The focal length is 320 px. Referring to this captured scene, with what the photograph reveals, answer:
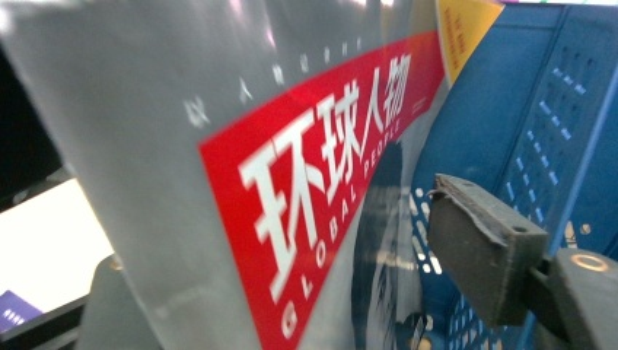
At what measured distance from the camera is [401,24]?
9.9cm

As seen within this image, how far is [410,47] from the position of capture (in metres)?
0.120

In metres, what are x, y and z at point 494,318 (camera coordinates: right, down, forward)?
(0.043, 0.033, 0.073)

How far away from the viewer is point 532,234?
0.224 ft

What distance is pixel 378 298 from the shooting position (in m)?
0.158

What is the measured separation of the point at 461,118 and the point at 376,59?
158 millimetres

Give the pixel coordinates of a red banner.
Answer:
(292,181)

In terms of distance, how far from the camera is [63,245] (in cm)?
37.9

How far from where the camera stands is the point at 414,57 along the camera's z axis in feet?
0.436

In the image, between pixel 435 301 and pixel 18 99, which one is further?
pixel 18 99

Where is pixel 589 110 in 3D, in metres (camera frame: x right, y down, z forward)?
(0.102, -0.023, 0.113)

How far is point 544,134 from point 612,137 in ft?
0.208

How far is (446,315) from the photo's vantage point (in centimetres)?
29.0

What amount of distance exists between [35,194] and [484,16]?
1836mm

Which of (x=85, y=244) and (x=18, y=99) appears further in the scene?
(x=18, y=99)

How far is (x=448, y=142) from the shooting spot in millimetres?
229

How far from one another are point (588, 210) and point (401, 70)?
19.7cm
